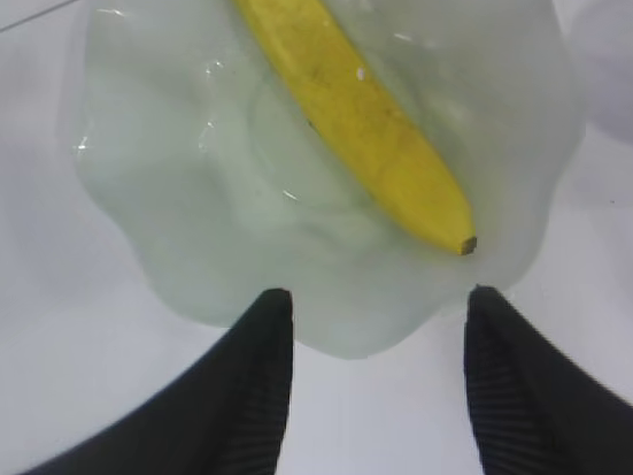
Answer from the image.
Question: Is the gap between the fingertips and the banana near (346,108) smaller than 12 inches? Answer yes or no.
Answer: Yes.

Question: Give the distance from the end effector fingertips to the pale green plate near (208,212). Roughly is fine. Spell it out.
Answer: Seven inches.

